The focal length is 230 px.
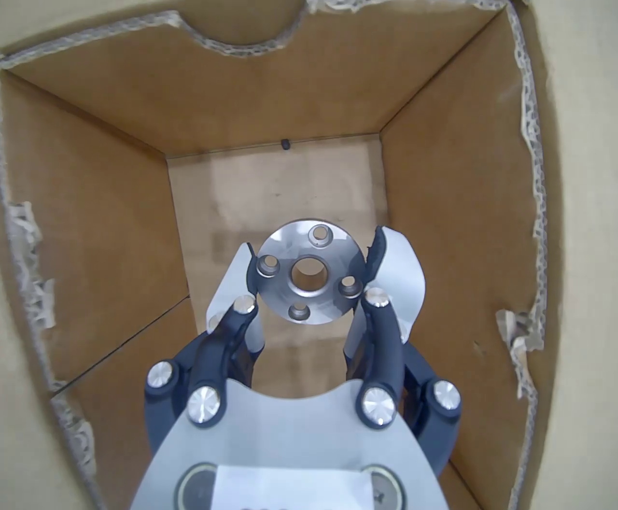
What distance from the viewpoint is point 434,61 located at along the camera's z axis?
12.1 cm

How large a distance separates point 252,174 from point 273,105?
3.37 inches

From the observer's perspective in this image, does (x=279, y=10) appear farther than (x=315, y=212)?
No

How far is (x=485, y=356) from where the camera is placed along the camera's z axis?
13.2 centimetres

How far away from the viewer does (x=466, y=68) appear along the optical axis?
0.369 feet

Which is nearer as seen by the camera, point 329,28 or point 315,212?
point 329,28

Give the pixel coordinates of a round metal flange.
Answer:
(309, 276)

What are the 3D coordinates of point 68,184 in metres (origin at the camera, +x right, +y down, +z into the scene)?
(-0.123, -0.034, 0.116)

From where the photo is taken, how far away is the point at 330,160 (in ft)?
0.758

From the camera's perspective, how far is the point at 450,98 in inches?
5.08

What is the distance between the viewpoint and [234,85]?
0.128m

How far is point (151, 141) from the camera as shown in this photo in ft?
0.602

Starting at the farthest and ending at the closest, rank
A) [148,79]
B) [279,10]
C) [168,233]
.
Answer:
[168,233], [148,79], [279,10]

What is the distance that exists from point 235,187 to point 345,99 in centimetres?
13.0

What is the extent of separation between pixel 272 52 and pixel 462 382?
235 millimetres

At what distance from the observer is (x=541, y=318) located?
0.097 m

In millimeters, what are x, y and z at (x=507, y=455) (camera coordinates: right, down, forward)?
(122, 121, 118)

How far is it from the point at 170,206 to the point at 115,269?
0.097 meters
